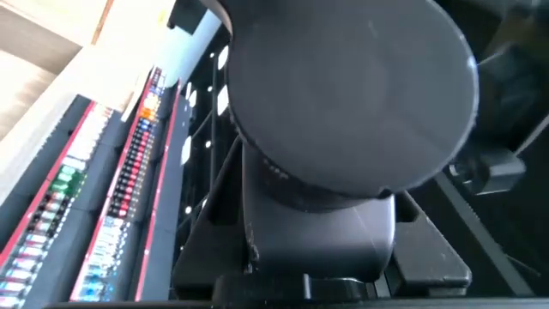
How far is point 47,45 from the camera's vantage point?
2.718 ft

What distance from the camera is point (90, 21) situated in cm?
83.5

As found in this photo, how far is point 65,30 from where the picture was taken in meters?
0.83

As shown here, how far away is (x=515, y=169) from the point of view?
0.17 m

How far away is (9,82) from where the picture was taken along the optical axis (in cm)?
75.6

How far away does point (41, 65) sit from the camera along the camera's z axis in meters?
0.86

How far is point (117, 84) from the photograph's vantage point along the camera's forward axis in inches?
38.67

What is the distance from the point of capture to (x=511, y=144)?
0.18 meters
